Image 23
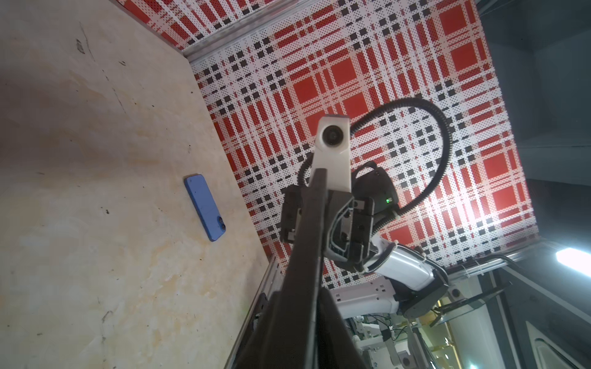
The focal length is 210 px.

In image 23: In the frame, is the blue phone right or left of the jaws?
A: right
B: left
B
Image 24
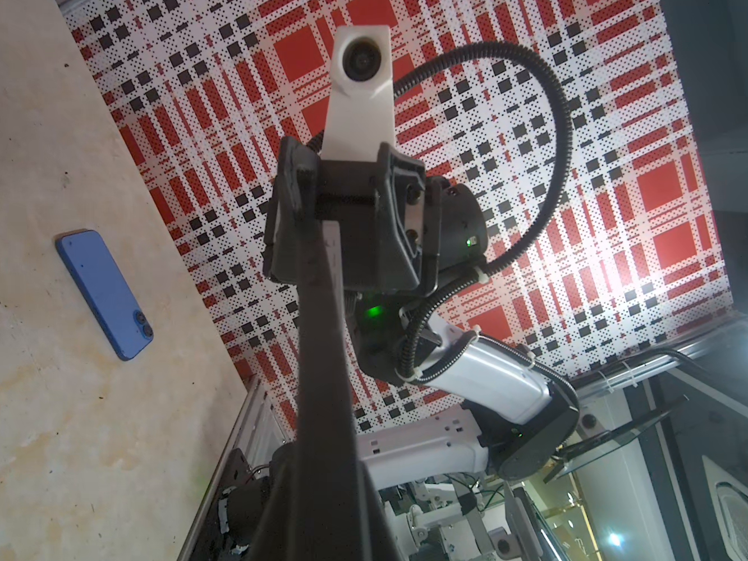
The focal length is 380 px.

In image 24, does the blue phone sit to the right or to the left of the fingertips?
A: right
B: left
B
